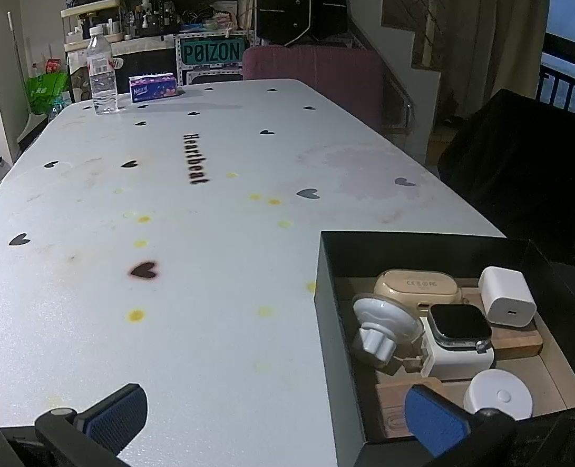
Along the viewing direction, how far away is the beige earbud case?
Answer: Relative to the camera, the beige earbud case sits at a depth of 0.289 metres.
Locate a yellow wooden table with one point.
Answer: This photo doesn't show any yellow wooden table.
Depth to the surface at (361, 61), please.
Answer: The depth at the surface at (361, 61) is 1.861 metres.
Check: the surface at (264, 330) nearer than 0.66 metres to camera? Yes or no?
Answer: yes
Find a white round puck and give the pixel.
Answer: (498, 394)
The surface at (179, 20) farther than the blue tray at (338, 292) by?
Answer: No blue tray in view, so I can't say.
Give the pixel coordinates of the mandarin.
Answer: I don't see a mandarin.
